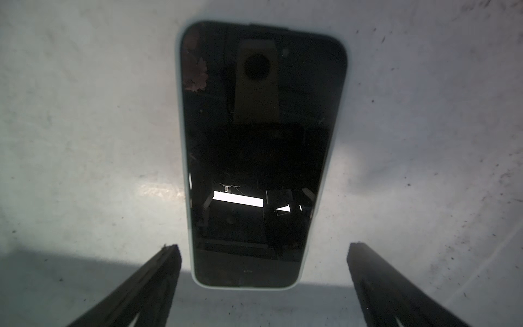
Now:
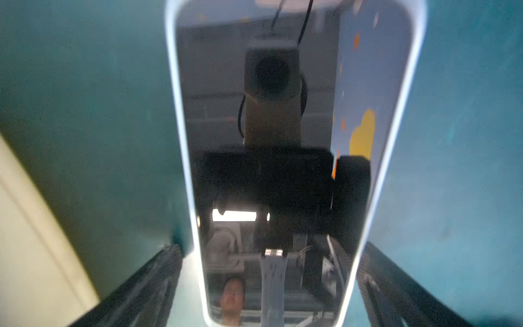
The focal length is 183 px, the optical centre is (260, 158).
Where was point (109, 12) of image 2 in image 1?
out of view
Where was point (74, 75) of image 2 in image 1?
out of view
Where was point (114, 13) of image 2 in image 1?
out of view
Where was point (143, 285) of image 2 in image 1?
on the gripper
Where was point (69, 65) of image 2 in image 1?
out of view
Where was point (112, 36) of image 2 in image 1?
out of view
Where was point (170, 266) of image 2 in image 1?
on the gripper
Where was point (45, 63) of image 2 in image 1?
out of view
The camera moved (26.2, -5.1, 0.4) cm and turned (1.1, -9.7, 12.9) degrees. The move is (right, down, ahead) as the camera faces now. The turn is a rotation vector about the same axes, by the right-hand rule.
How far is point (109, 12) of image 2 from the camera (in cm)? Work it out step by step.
Same point in image 1: out of view, so can't triangulate
Estimated depth ≈ 5.7 cm
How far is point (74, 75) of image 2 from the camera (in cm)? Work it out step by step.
Same point in image 1: out of view, so can't triangulate
Estimated depth ≈ 6.2 cm
